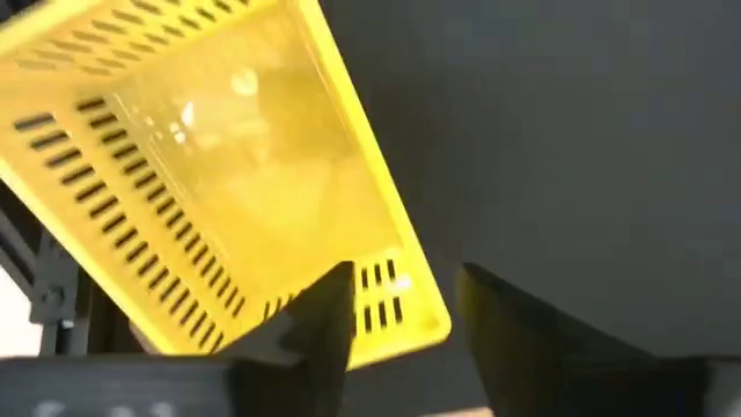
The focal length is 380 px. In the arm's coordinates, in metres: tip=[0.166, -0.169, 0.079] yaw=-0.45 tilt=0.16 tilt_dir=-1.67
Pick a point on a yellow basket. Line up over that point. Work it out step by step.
Yellow basket: pixel (191, 161)
Spot straight below the gripper: (386, 172)
Error right in the picture ≈ -0.089 m
Error up in the picture ≈ 0.008 m
Picture right, in the arm's axes = (cos(yaw), sin(yaw)) = (cos(-0.45), sin(-0.45)) = (0.900, -0.435)
Picture up, in the arm's axes = (-sin(yaw), cos(yaw)) = (0.435, 0.900)
Move = error right × picture right + error up × picture up = -0.089 × (0.900, -0.435) + 0.008 × (0.435, 0.900) = (-0.077, 0.046) m
Target = tip + move = (0.166, -0.169) + (-0.077, 0.046) = (0.089, -0.123) m
Length of the move = √((-0.077)² + 0.046²) = 0.090 m
Lined up before the move (within 0.02 m)? 0.090 ≥ 0.02, so no
